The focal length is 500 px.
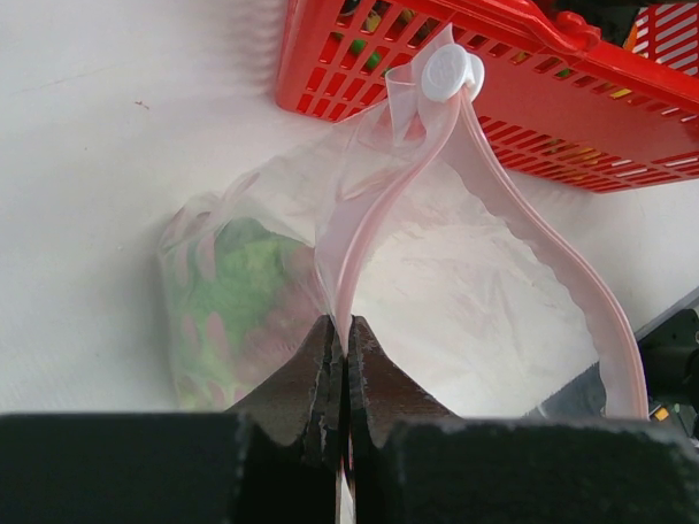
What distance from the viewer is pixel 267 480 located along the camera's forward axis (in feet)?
0.134

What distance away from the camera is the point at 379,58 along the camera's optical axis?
12.75 inches

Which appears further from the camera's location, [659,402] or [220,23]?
[659,402]

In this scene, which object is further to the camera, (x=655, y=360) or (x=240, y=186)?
(x=655, y=360)

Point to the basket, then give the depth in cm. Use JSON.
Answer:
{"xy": [547, 89], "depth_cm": 32.9}

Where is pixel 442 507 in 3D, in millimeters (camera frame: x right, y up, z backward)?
(6, -15, -30)

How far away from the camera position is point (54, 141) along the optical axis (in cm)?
38.7

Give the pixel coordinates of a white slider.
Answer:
[450,71]

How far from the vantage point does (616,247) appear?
1.886 ft

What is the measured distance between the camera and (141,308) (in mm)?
393

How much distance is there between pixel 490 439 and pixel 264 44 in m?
0.478

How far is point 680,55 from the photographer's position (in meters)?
0.506

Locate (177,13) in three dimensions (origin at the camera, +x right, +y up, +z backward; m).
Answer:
(-0.149, 0.215, -0.431)

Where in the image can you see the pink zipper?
(547, 249)

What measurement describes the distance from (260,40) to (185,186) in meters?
0.153

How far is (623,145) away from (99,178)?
42.6cm

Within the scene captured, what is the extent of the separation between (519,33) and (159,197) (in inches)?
11.56

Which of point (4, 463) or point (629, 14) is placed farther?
point (629, 14)

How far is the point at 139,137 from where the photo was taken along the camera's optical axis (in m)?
0.408

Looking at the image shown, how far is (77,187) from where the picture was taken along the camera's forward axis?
0.389 metres
